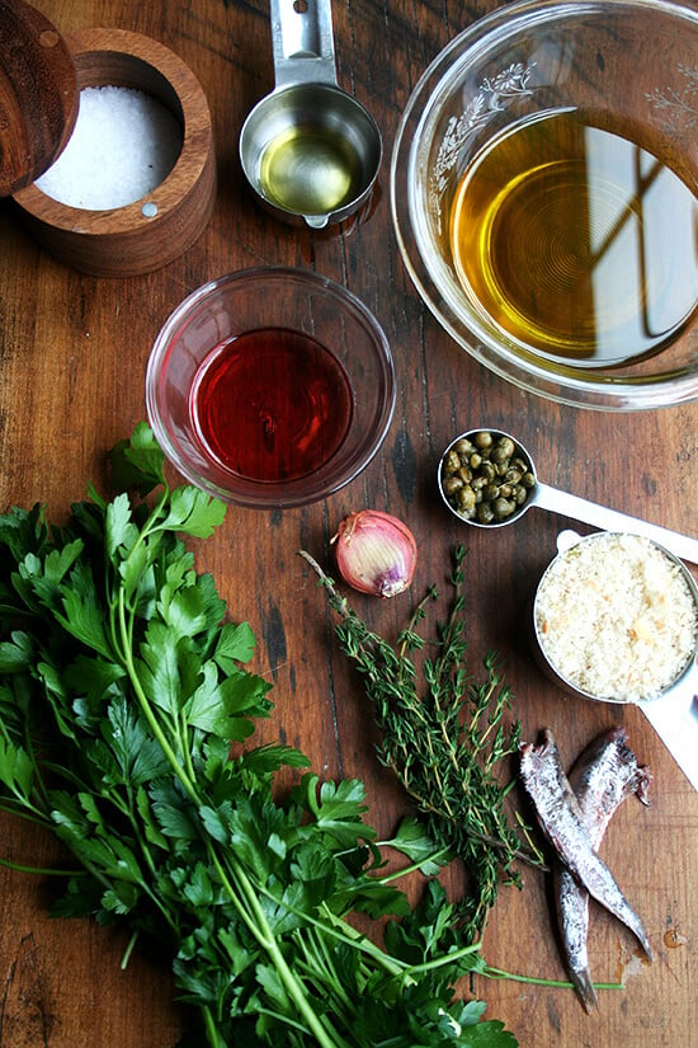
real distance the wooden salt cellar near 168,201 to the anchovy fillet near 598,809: 29.7 centimetres
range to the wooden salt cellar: 60.6 centimetres
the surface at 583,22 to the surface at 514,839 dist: 33.2 centimetres
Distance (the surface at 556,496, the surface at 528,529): 1.9 centimetres
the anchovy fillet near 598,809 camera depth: 63.0 centimetres
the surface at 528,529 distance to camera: 65.0 centimetres
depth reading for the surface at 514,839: 62.5 centimetres
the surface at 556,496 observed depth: 64.1 centimetres
